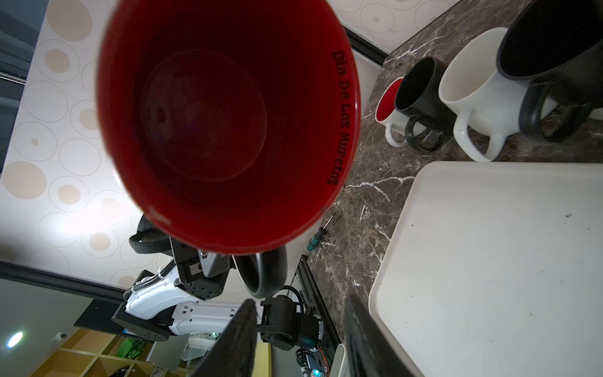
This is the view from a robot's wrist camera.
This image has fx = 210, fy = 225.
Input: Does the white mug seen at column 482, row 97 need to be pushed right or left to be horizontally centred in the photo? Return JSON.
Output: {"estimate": "left"}
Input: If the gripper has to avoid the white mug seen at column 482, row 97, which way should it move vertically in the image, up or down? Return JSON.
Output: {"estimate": "down"}
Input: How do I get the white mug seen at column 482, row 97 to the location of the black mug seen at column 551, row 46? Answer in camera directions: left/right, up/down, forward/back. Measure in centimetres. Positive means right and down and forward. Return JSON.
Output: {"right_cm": 3.8, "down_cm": -3.3, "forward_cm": -3.1}
